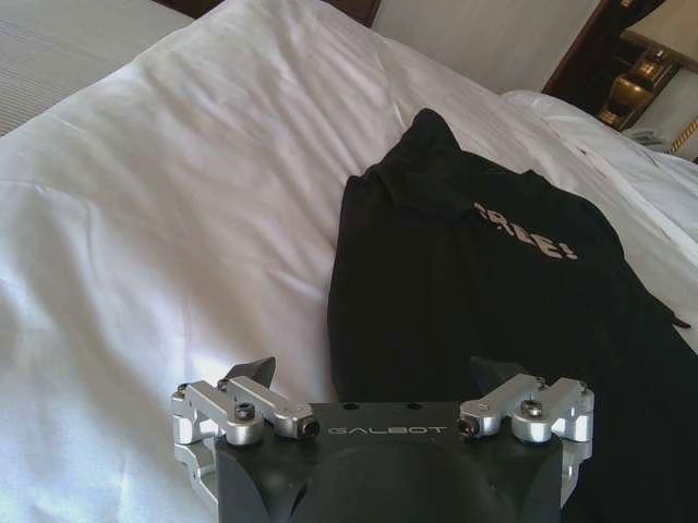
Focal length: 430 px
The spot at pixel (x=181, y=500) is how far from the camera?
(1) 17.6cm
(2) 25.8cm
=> (1) 17.6cm
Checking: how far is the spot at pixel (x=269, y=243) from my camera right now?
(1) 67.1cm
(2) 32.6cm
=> (2) 32.6cm
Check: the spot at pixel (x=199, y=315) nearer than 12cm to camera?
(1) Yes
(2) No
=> (2) No
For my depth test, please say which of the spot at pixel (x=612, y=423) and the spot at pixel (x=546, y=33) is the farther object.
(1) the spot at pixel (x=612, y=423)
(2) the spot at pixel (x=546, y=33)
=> (2) the spot at pixel (x=546, y=33)
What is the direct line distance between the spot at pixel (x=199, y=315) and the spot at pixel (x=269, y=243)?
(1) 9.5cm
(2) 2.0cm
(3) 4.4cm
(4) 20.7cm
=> (1) 9.5cm
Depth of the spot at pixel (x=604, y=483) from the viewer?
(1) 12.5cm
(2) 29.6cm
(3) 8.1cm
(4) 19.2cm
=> (2) 29.6cm
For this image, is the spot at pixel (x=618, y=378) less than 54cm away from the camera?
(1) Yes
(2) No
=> (1) Yes
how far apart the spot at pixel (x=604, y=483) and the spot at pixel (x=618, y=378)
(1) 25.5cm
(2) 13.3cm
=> (2) 13.3cm
